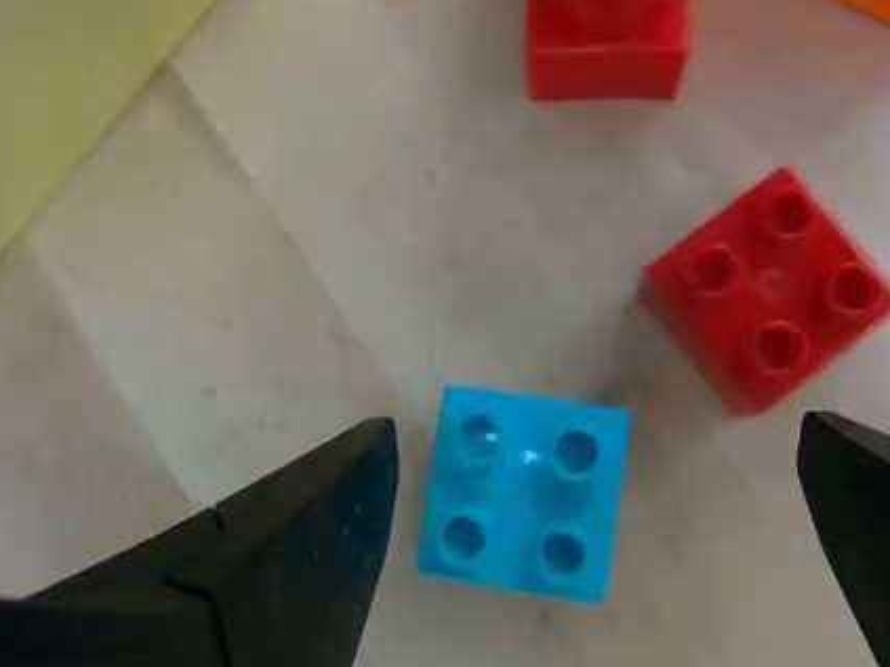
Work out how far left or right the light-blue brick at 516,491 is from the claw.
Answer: Left by 1.6 cm
